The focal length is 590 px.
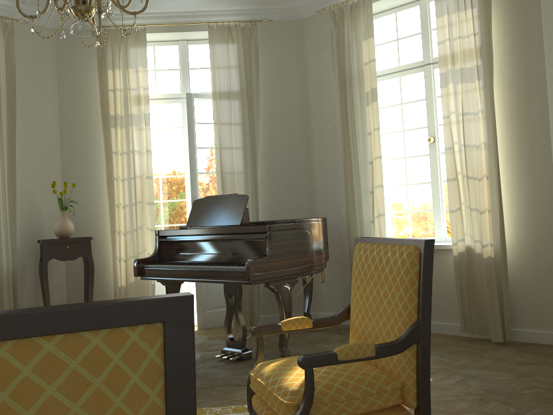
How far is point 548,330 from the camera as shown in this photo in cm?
500

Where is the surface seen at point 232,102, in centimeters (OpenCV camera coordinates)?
(-49, -118, 659)

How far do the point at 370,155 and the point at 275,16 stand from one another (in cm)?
212

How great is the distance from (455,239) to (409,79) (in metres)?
1.87

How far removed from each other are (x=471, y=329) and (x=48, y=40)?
17.8 feet

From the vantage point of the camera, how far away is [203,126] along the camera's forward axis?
683 cm

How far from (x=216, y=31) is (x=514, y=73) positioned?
3247 mm

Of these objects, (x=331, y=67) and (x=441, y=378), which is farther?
(x=331, y=67)

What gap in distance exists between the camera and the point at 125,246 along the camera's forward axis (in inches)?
255

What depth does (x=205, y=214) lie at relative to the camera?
519 cm

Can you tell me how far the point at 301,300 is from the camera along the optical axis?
6.74 m

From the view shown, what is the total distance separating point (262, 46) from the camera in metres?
6.78

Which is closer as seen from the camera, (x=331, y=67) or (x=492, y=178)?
(x=492, y=178)

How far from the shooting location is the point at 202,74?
707 centimetres

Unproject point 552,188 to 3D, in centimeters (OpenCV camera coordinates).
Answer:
(234, -16, 493)

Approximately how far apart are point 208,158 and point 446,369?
12.0 ft

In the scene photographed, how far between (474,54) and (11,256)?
16.3 ft

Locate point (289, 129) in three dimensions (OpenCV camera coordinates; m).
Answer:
(0.15, -0.90, 6.77)

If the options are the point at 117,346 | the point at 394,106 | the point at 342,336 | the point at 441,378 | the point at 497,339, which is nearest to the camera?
the point at 117,346

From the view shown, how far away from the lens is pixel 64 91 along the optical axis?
670 centimetres

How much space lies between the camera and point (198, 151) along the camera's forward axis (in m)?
6.79

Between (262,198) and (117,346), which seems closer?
(117,346)

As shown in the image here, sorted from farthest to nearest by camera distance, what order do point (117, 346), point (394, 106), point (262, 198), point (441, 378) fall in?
point (262, 198), point (394, 106), point (441, 378), point (117, 346)
